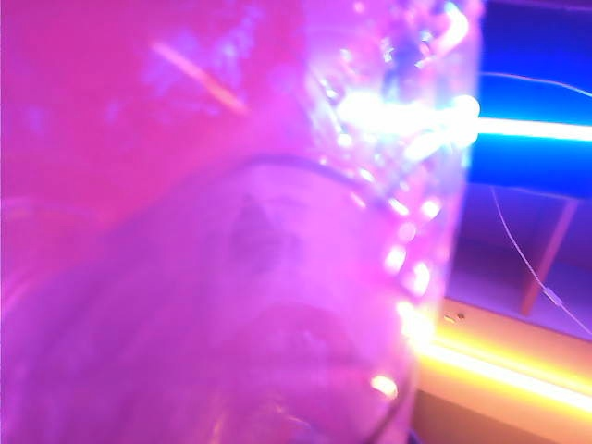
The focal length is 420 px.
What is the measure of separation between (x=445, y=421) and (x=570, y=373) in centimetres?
46.9

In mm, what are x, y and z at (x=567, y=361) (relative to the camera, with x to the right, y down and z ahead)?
(852, 450, 1351)

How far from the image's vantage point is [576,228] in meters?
1.510

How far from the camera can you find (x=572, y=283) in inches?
59.20

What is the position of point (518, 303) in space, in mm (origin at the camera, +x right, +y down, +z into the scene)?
(735, 282, 1431)

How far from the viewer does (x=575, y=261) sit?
1562mm

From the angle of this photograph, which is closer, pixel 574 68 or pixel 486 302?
pixel 574 68

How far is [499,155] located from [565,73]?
0.211m

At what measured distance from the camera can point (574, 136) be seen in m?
0.907

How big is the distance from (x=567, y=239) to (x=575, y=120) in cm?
79.5

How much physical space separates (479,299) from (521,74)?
819 millimetres

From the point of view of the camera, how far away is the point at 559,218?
1173 millimetres

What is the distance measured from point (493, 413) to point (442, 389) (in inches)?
6.91

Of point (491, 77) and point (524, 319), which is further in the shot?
point (524, 319)

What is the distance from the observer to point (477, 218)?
1.593 meters

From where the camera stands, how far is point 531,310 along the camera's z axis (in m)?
1.397

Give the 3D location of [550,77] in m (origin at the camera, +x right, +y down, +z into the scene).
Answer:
(0.530, -0.305, 0.898)

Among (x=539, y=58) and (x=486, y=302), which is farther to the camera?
(x=486, y=302)

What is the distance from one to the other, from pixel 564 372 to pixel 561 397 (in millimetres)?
79

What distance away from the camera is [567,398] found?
134.6 cm

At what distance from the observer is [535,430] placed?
139.8 centimetres
